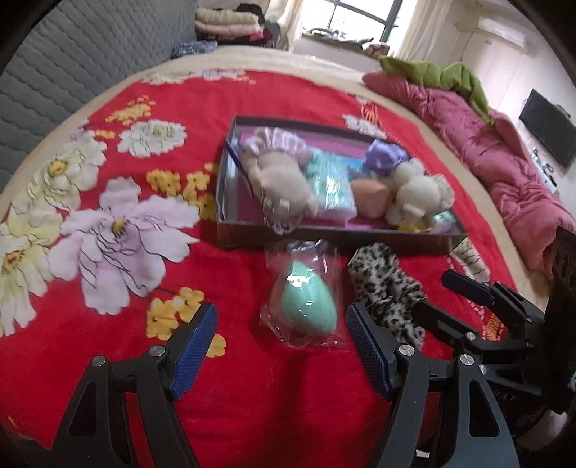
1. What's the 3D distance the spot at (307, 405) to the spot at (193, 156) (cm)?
approx. 28.3 centimeters
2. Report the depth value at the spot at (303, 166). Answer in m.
approx. 0.206 meters
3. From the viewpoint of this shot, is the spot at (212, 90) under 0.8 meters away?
yes
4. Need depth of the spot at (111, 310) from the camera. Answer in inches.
approx. 5.0 inches
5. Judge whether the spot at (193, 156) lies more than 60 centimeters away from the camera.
no
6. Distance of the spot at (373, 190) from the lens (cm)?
approx. 20.9 centimeters
